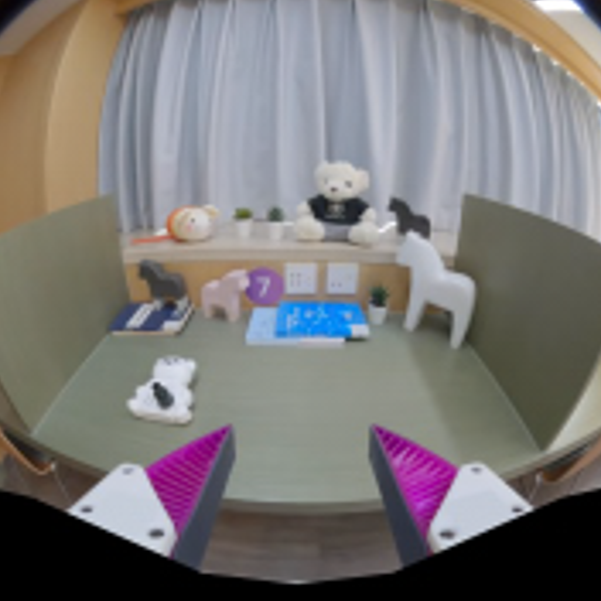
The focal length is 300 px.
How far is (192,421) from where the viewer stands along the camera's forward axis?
1.607 ft

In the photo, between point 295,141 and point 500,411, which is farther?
point 295,141

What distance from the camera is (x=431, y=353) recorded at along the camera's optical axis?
0.690 m

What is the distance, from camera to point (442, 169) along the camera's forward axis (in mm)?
1089

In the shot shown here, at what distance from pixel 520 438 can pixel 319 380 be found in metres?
0.449

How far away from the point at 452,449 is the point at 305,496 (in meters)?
0.266

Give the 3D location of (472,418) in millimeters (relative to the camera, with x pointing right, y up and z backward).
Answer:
(341, -227, -482)

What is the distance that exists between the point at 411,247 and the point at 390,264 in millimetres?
104

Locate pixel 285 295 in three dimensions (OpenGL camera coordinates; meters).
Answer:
(-0.044, 0.015, -0.864)

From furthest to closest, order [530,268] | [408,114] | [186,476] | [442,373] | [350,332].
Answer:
[408,114] > [350,332] > [442,373] > [530,268] > [186,476]

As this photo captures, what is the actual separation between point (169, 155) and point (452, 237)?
117.5 cm

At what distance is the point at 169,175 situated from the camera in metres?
1.024

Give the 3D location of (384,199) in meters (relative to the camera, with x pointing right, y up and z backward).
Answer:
(0.319, 0.387, -1.070)

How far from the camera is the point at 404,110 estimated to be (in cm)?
99.9

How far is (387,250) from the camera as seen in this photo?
81.6 cm

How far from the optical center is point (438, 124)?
99.1 cm

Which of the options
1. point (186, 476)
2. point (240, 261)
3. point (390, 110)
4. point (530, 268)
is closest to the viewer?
point (186, 476)

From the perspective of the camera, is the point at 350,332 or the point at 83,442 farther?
the point at 350,332

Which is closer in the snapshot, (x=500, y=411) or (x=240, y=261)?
(x=500, y=411)

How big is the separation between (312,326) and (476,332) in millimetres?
437

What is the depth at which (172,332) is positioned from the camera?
74.2cm

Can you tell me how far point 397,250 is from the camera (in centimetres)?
81.5

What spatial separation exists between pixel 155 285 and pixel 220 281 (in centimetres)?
20.1
